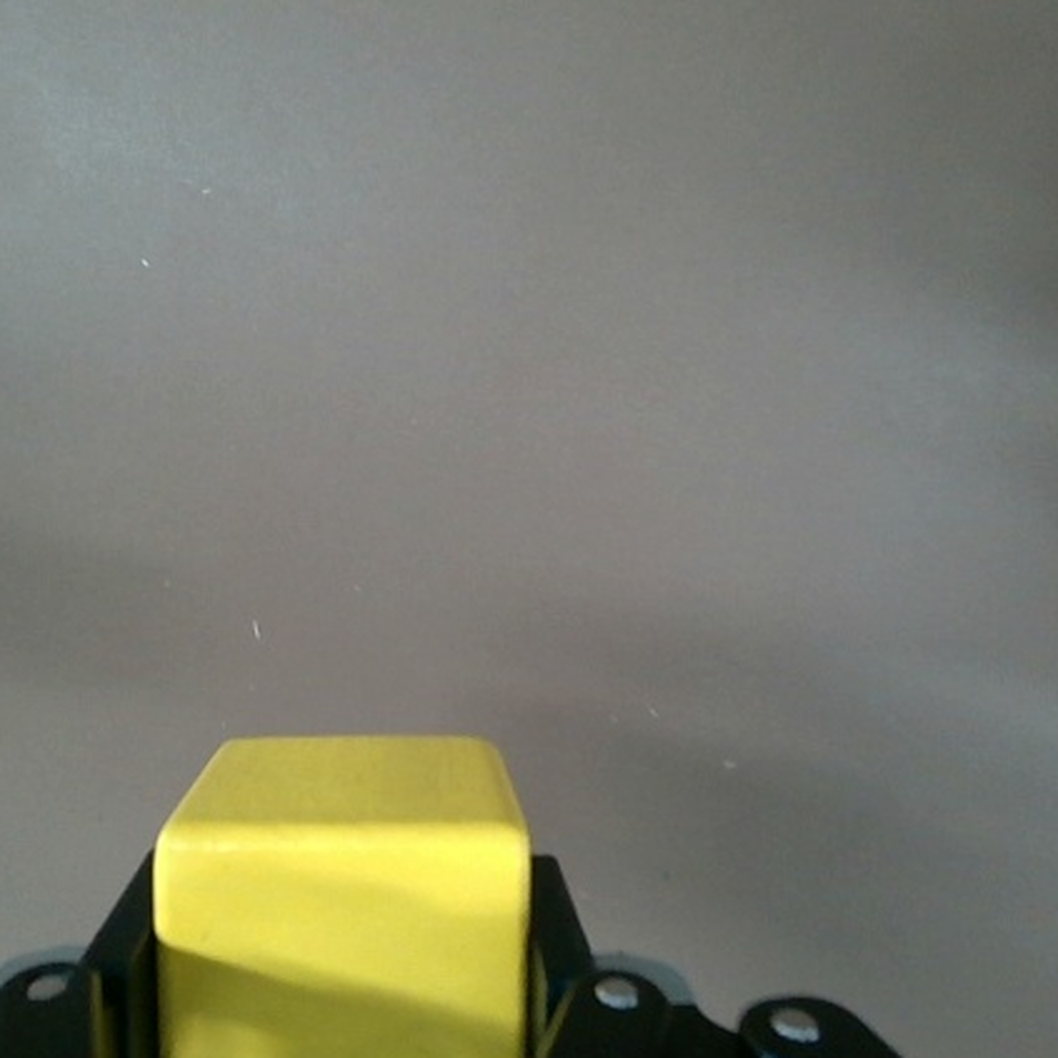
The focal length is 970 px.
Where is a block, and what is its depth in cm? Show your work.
Location: (343, 876)
Opposite edges: (161, 944), (523, 944)
Size in the image = 523 - 161 = 362 px
Actual size ~ 4.9 cm
Depth = focal length * actual size / size in the image = 970 * 4.9 / 362 = 13.1 cm
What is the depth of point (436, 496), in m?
0.36
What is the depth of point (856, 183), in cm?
33.2
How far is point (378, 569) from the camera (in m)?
0.37
